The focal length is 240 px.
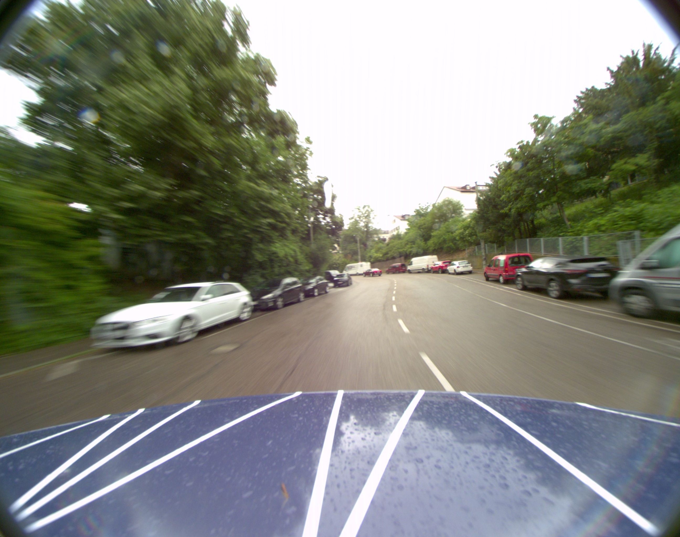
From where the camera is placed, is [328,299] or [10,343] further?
[328,299]

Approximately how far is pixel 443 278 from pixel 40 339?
83.2ft

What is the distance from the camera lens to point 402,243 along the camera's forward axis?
5475 centimetres

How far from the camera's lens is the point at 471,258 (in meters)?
31.5

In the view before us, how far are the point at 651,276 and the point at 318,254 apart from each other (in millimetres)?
21875

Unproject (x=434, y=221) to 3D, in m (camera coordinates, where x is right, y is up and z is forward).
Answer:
(18.31, 9.74, 47.14)

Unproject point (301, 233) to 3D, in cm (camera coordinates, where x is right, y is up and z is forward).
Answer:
(-459, 436, 2748)

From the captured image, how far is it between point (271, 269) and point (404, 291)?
10.4 metres

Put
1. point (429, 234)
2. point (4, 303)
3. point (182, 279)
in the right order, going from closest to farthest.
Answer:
point (4, 303), point (182, 279), point (429, 234)

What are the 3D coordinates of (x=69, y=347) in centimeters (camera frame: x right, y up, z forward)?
(-716, -201, 629)

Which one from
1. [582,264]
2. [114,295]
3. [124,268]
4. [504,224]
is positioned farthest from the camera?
[504,224]

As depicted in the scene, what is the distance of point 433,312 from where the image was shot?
28.0 ft

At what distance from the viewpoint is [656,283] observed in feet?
18.4

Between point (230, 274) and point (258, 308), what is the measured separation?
29.0 ft

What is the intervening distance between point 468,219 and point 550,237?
15.1 meters

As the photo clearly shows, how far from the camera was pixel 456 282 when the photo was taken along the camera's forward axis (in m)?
18.8

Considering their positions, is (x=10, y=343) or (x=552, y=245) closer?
(x=10, y=343)

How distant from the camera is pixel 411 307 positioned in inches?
387

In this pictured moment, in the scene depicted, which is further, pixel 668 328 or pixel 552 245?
pixel 552 245

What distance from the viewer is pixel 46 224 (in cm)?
692

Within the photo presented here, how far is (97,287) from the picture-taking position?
7471 millimetres

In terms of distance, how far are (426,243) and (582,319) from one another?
4398 cm

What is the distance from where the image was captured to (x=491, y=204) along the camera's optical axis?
22147mm
